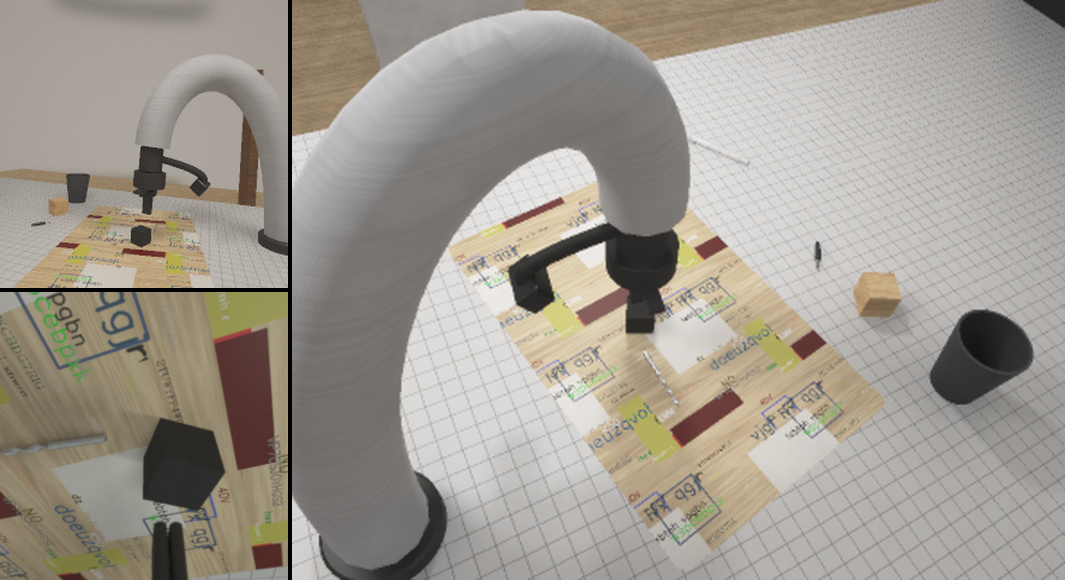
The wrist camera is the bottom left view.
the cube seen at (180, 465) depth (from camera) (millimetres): 117
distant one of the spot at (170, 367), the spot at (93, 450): spot at (93, 450)
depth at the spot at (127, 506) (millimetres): 181
